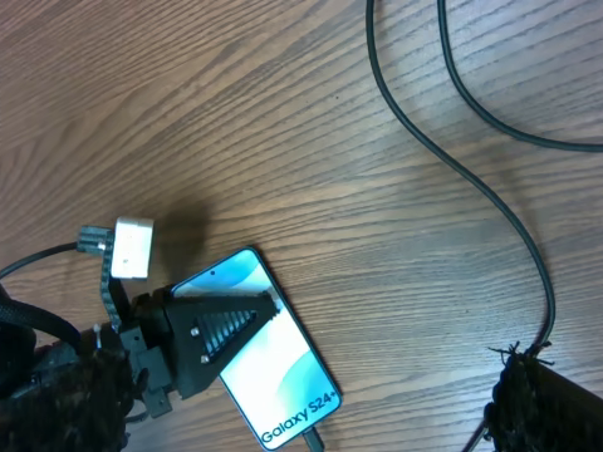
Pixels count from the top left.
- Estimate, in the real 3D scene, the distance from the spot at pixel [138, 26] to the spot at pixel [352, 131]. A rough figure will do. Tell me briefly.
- Going straight from the spot at pixel [138, 26] to the spot at pixel [352, 131] covers 0.19m.
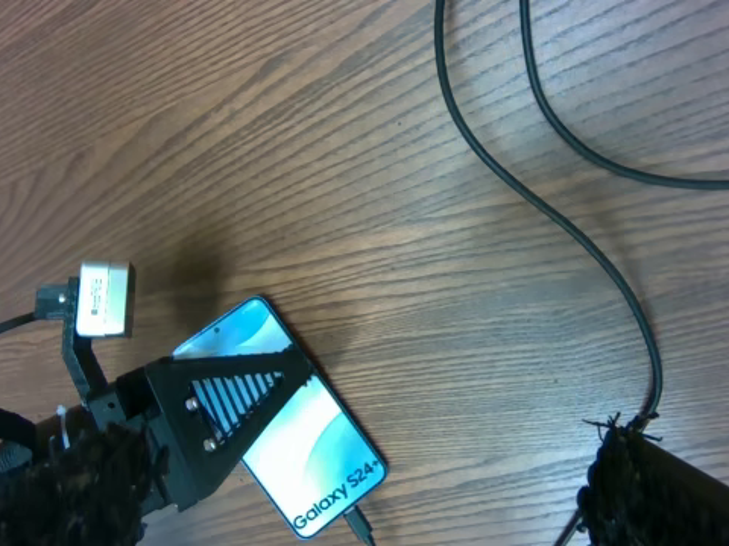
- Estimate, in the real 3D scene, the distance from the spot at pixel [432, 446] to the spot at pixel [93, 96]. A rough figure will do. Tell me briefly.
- Going straight from the spot at pixel [432, 446] to the spot at pixel [93, 96] covers 0.35m.
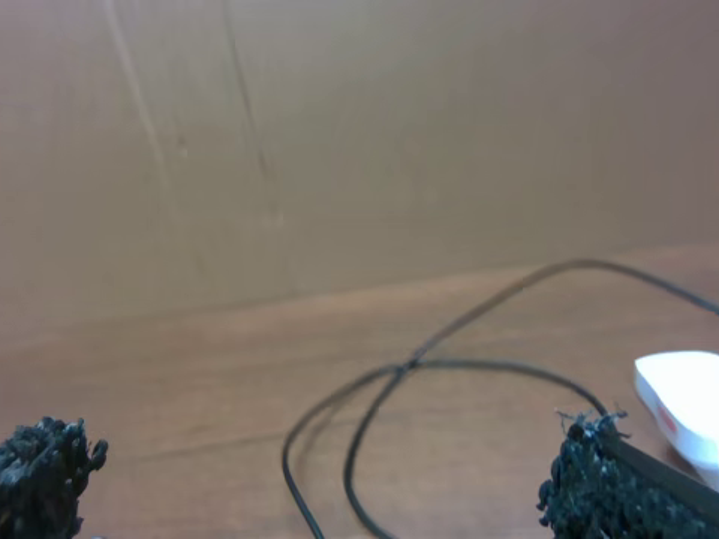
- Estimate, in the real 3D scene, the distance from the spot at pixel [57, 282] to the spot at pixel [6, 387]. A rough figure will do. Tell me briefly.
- Going straight from the spot at pixel [57, 282] to the spot at pixel [6, 387] covers 0.17m.
